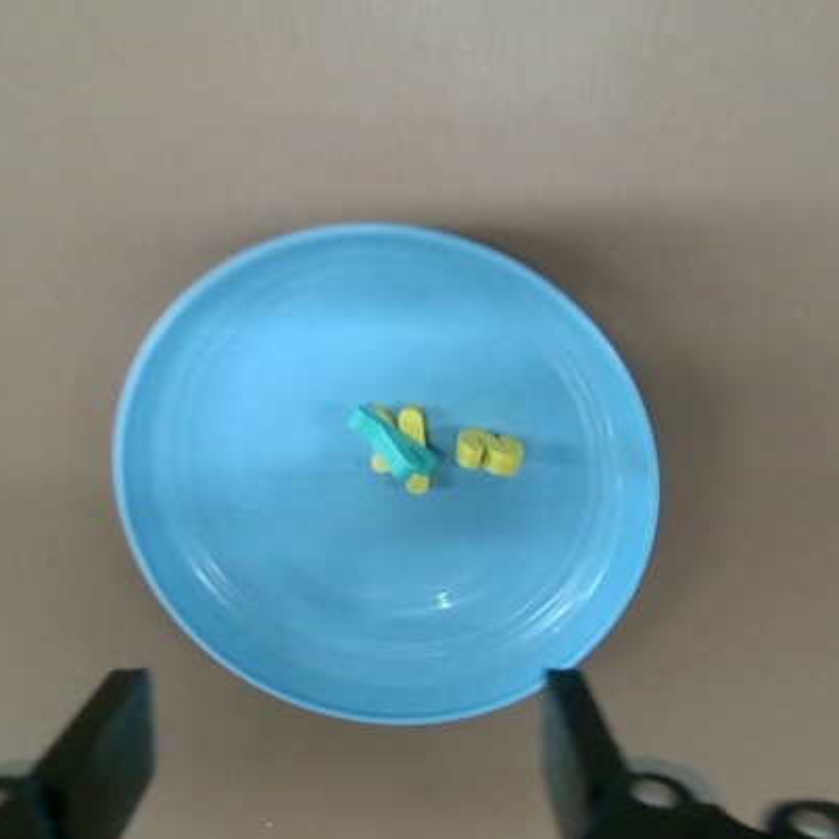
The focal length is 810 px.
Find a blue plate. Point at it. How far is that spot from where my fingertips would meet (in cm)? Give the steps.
Where the fingertips would meet: pixel (348, 699), depth ≈ 16.4 cm
Blue plate: pixel (372, 602), depth ≈ 32.5 cm
Forward = object depth − fingertip depth = 32.5 − 16.4 = 16.1 cm
Right of the fingertips ≈ 0.0 cm
Down from the fingertips ≈ 2.2 cm
Distance = √(forward² + right² + down²) = √(16.1² + 0.0² + 2.2²) = 16.2 cm
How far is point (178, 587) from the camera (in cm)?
31.5
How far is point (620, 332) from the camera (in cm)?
28.8
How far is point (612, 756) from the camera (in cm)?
12.1
